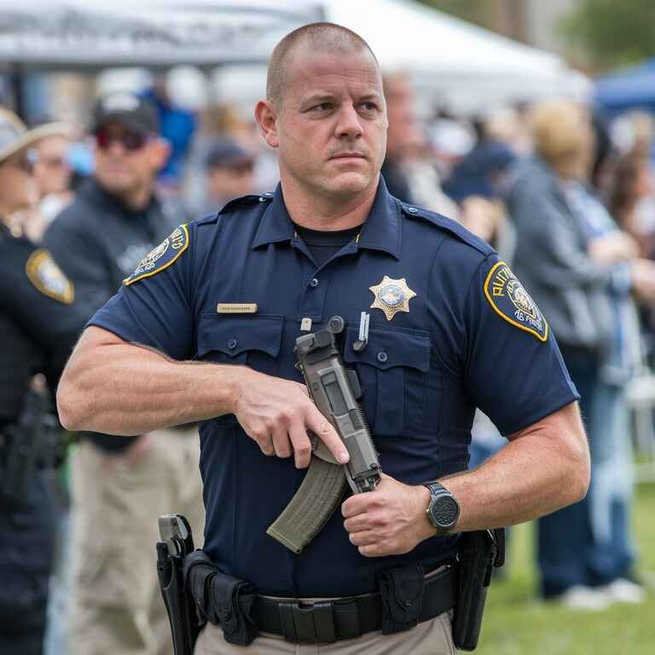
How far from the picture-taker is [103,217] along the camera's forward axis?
35.2 ft

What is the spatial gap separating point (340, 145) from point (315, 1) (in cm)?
737

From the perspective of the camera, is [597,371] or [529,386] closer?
[529,386]

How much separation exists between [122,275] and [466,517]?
5359 mm

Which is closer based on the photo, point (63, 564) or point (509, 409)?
point (509, 409)

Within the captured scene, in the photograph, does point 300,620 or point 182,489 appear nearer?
point 300,620

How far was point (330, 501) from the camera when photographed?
532 centimetres

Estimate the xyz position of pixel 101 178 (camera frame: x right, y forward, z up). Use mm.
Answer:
(-956, 10883, 631)

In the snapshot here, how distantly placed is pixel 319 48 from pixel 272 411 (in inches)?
37.5

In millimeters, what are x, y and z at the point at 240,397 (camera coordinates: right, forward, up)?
(-176, 5230, -143)

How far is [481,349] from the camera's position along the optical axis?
5484 millimetres

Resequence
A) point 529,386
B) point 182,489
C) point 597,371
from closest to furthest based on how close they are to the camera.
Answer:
point 529,386
point 182,489
point 597,371

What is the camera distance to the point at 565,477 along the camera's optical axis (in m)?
5.37

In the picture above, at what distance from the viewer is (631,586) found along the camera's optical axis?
13.6 metres

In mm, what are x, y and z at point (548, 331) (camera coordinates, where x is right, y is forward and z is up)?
(479, 5555, -8)

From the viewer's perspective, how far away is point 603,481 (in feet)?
44.3

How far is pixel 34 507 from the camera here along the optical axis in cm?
848

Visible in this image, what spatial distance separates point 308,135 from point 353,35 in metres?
0.27

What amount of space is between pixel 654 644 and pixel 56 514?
13.0ft

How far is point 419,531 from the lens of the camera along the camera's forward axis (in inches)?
203

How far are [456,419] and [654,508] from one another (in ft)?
42.8

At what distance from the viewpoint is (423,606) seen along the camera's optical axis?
5.58 meters

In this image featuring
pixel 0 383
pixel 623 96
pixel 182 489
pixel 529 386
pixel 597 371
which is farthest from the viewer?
pixel 623 96
